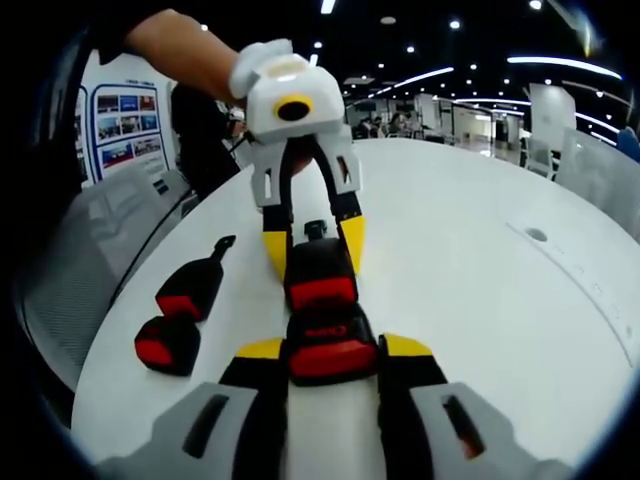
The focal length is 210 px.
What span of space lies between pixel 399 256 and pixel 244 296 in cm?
15.0

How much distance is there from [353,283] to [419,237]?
125 mm

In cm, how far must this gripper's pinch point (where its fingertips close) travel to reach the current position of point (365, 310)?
3.6

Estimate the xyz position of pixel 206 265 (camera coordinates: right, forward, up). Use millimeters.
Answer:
(-118, 181, -20)

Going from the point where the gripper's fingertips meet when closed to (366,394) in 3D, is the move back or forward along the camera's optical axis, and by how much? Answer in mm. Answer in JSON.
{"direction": "back", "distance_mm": 31}

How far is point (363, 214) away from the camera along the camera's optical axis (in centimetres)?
28.8

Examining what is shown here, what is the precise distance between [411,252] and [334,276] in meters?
0.103

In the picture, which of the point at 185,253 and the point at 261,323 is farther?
the point at 185,253

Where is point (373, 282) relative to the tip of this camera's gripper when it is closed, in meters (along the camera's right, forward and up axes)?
(0.034, 0.047, 0.031)

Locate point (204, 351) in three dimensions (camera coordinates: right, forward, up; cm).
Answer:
(-9.3, 12.4, -8.0)

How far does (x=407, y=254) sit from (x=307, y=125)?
0.150 meters

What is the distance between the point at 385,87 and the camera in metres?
4.698

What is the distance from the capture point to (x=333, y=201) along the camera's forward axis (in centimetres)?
17.2

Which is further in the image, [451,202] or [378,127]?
[378,127]

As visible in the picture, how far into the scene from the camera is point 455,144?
4464 mm

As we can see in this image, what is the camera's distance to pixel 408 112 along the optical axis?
184.86 inches

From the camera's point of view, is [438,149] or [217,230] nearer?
[217,230]

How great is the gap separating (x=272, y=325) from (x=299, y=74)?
0.560 feet

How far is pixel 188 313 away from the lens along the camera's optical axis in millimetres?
138

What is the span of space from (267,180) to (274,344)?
0.454 ft

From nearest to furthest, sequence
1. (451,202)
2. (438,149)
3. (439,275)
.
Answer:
(439,275) → (451,202) → (438,149)

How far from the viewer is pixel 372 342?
10.0cm

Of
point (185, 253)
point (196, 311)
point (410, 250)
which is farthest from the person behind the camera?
point (185, 253)

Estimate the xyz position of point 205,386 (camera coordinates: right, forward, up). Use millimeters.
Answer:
(-44, 54, -51)

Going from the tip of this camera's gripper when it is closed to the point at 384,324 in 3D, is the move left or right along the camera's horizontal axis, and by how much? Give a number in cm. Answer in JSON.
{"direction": "right", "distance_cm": 3.5}

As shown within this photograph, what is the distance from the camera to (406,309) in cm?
14.3

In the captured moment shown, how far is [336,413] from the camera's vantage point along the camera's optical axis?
8.7 cm
